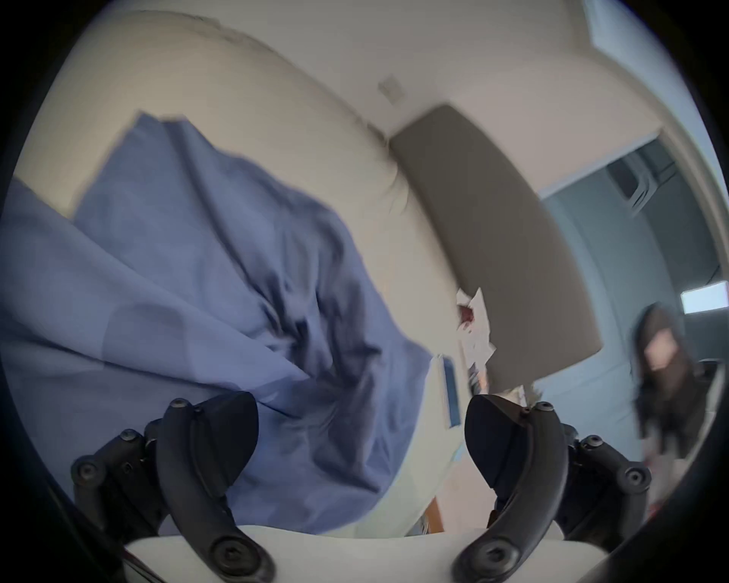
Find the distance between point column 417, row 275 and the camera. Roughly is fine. Approximately 54 cm
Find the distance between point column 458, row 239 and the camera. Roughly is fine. Approximately 85 cm
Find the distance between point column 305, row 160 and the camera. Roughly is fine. Approximately 33 cm
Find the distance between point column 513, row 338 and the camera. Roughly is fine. Approximately 66 cm
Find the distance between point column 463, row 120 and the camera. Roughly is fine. Approximately 86 cm
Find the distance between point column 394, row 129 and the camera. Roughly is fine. Approximately 110 cm
